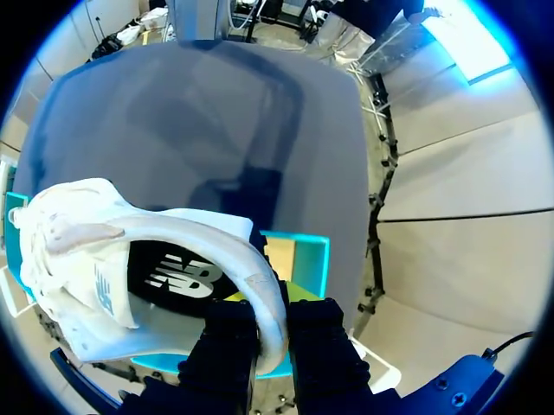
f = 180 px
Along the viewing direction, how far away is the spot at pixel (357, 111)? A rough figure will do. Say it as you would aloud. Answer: five hundred forty-one millimetres
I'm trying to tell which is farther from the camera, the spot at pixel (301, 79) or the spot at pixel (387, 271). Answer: the spot at pixel (387, 271)
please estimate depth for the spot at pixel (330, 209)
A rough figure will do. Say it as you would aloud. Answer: four hundred seventy-one millimetres
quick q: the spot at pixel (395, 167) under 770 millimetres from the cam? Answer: no
